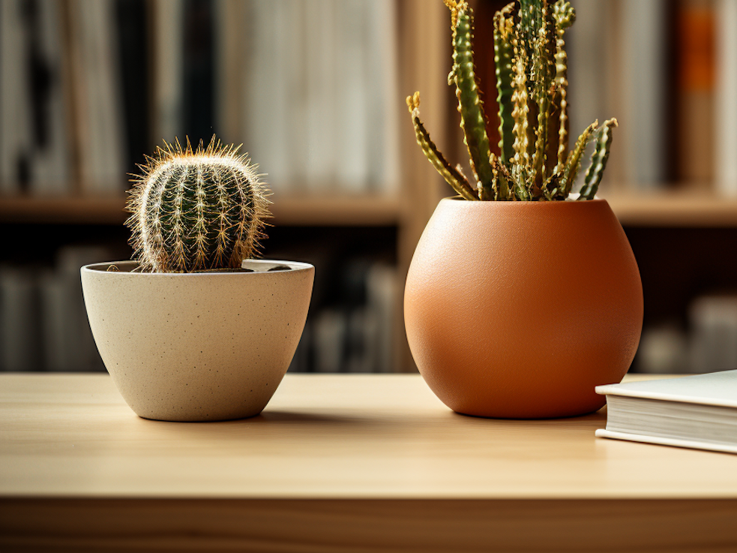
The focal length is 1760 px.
depth of the book on shelf located at [645, 31] (m): 1.78
the point at [618, 96] camera distance (m): 1.81
camera proximity the terracotta pot located at [522, 307] vs the point at [334, 286]: terracotta pot located at [522, 307]
the cactus located at [516, 93] z-depth (m): 1.06
depth reading for the white ceramic pot located at [197, 336] (m): 1.00
the point at [728, 72] depth (from camera) (m): 1.78
